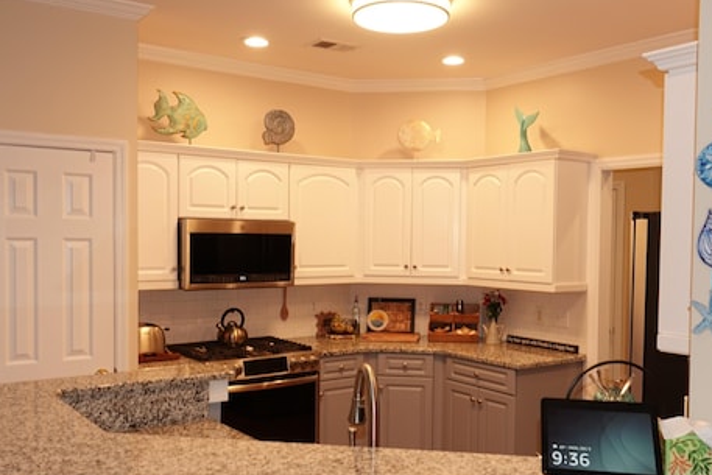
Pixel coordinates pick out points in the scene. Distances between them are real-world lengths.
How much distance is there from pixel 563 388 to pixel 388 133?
7.27ft

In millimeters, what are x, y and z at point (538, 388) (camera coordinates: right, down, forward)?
(1107, 917, 4451)

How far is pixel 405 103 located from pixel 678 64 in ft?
12.2

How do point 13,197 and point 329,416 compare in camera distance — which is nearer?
point 13,197

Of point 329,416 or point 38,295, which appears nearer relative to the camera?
point 38,295

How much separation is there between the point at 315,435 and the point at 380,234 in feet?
4.79

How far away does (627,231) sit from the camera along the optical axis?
528cm

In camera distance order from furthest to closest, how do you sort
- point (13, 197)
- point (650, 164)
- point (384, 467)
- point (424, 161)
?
point (424, 161)
point (650, 164)
point (13, 197)
point (384, 467)

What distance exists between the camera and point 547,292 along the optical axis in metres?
4.54

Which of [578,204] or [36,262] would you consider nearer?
[36,262]

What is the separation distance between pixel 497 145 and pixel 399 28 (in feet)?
6.20

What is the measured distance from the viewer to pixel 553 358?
14.9 ft

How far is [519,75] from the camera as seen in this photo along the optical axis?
16.8ft

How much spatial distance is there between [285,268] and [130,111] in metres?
1.43

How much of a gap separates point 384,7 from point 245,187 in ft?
5.44

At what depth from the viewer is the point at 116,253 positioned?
385cm

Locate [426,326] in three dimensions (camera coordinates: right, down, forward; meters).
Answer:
(0.52, 0.65, 5.43)

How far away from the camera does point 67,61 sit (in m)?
3.71

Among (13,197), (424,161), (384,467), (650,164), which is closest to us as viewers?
(384,467)

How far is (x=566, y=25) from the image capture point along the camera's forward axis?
404 cm

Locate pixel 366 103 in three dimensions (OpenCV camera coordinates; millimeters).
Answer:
(83, -989, 5558)

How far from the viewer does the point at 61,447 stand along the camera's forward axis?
1.75 m

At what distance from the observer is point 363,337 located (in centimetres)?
526
